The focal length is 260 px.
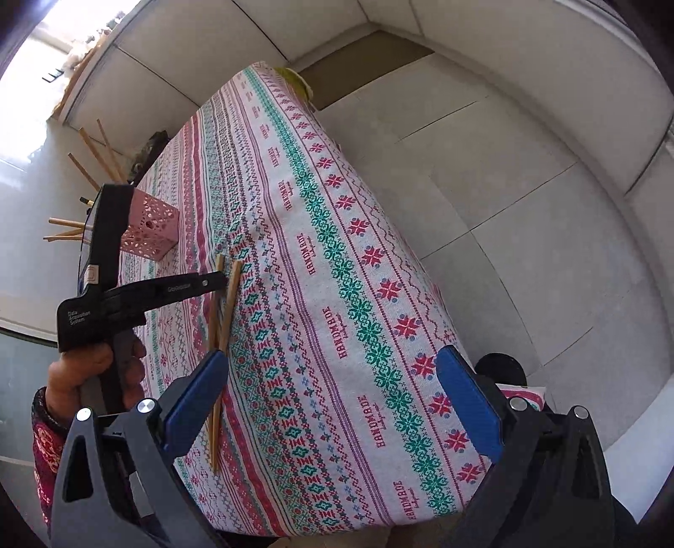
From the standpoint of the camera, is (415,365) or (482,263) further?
(482,263)

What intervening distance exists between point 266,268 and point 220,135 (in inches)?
11.67

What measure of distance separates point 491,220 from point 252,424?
51.7cm

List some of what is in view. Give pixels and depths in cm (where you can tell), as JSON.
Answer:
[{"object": "red patterned sleeve", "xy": [46, 426]}, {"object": "pale tiled floor", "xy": [527, 211], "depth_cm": 40.2}]

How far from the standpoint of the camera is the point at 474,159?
1.552 feet

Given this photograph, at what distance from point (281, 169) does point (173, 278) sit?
0.160 metres

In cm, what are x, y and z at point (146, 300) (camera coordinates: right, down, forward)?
(-13.1, 1.6, 14.8)

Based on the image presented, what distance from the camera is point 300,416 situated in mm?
183

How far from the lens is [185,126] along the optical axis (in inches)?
18.24

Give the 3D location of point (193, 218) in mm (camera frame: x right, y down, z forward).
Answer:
(-200, -87, 330)

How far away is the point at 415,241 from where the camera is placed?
1.648 feet

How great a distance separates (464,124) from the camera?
498mm

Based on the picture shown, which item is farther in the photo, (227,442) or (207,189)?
(207,189)

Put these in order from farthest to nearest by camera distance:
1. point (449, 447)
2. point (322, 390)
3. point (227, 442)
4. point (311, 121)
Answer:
point (311, 121)
point (227, 442)
point (322, 390)
point (449, 447)

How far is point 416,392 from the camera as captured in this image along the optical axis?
14.7 centimetres

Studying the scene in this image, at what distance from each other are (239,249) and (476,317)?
406mm

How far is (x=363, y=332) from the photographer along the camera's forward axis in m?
0.176

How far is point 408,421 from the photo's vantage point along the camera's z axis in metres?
0.145
